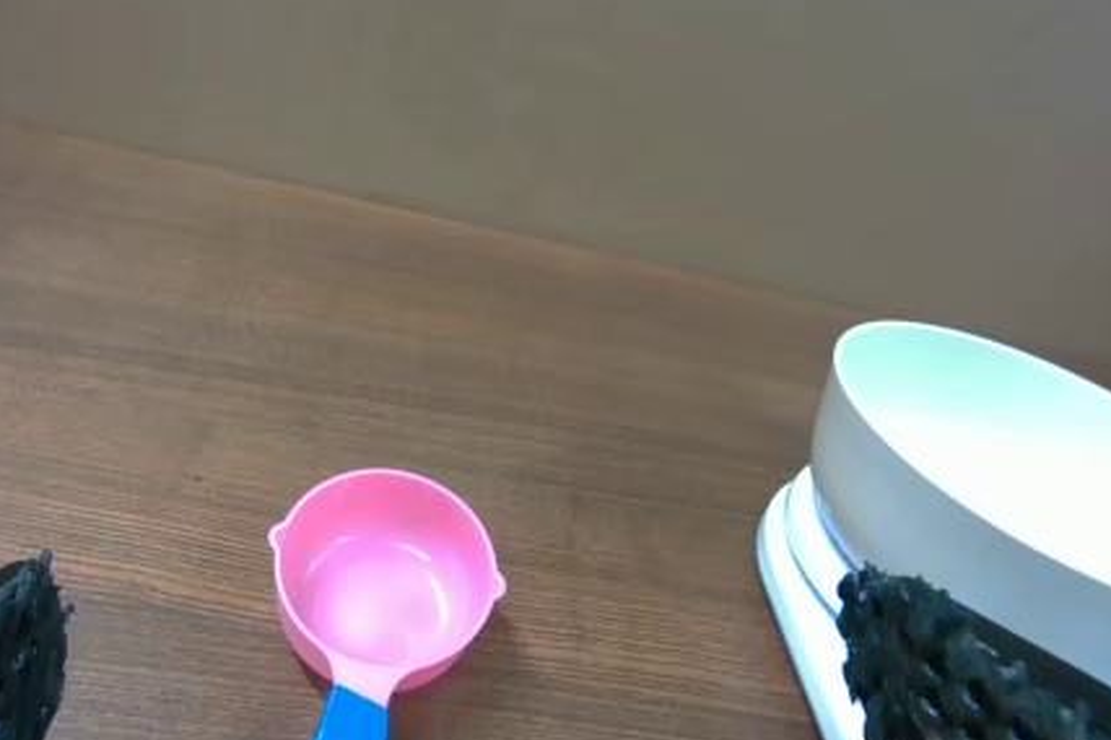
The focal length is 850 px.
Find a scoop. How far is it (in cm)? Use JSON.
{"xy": [388, 580], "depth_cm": 30.7}
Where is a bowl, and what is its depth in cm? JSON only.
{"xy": [1011, 489], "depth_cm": 37.7}
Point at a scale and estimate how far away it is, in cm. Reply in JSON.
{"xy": [803, 549], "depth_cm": 34.1}
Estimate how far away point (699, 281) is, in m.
0.627
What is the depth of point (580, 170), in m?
0.612
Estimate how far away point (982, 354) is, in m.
0.381
